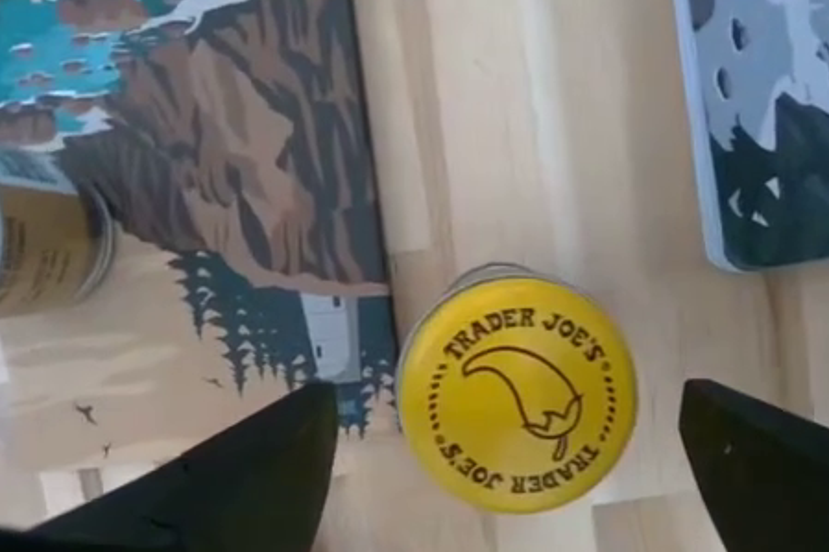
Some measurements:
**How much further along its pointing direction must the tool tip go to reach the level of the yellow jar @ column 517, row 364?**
1.5 centimeters

